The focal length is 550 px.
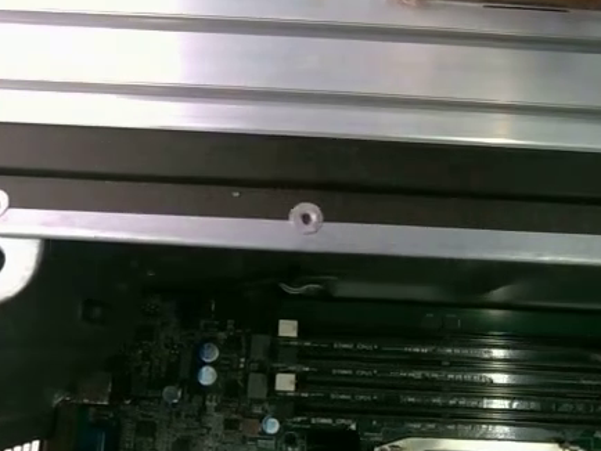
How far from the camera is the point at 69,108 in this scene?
27.1cm

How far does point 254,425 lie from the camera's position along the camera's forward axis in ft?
0.709

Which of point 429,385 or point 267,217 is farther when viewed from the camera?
point 429,385

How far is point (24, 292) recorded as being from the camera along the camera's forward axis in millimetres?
86

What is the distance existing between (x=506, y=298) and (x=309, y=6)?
177mm

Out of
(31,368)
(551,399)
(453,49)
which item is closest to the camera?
(31,368)

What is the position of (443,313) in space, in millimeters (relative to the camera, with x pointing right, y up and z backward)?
(60, -37, -230)

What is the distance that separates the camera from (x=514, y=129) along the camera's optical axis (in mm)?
275

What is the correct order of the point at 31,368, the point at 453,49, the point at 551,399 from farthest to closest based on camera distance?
the point at 453,49 → the point at 551,399 → the point at 31,368

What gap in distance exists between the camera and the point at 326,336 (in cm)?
22.5

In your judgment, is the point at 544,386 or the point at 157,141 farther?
the point at 544,386

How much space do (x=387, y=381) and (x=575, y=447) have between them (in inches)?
3.12

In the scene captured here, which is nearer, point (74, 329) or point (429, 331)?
point (74, 329)

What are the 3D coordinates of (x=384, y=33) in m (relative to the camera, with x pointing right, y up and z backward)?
(0.043, 0.099, -0.286)

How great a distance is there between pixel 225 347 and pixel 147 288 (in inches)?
1.60

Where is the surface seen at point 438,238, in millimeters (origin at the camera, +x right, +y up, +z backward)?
(22, -2, -86)

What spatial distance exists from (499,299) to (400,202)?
0.158 m

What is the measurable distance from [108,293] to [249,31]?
179 millimetres

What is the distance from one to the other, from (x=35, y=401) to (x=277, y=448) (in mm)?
107

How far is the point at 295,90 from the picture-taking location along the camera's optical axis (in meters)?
0.277

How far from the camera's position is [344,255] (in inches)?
3.42

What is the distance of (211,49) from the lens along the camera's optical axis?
28.2cm

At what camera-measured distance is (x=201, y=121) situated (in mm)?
272
